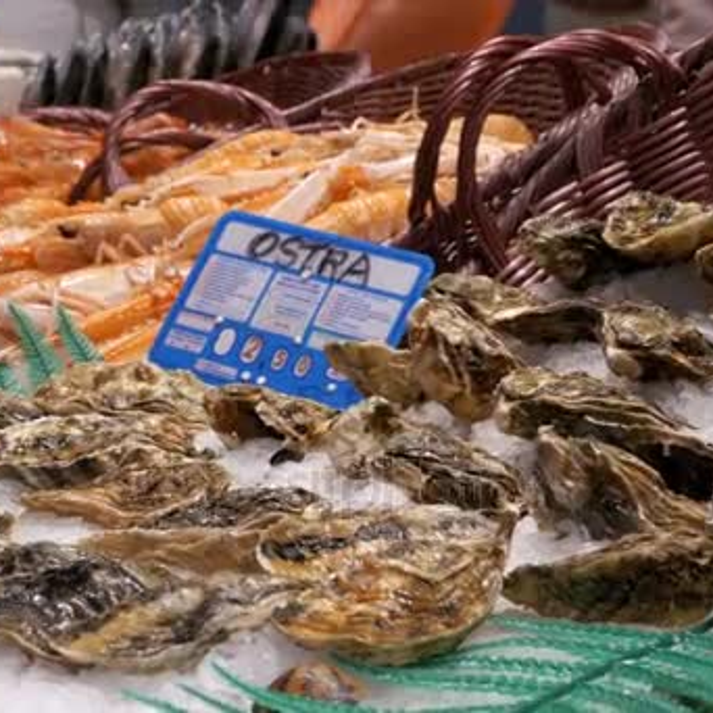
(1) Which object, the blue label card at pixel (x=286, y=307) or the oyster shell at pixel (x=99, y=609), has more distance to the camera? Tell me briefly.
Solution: The blue label card.
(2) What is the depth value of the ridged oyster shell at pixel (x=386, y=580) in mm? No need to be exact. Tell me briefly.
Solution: Approximately 644 mm.
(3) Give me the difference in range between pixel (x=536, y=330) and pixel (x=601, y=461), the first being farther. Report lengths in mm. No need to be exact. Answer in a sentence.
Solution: Depth difference is 138 mm.
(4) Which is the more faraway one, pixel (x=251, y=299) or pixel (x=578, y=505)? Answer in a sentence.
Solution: Pixel (x=251, y=299) lies farther out.
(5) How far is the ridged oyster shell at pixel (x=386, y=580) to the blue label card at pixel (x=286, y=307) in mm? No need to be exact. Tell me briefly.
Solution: About 348 mm, straight-line.
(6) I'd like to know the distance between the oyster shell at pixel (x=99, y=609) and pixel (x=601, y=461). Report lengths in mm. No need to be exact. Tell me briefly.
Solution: Just about 169 mm.
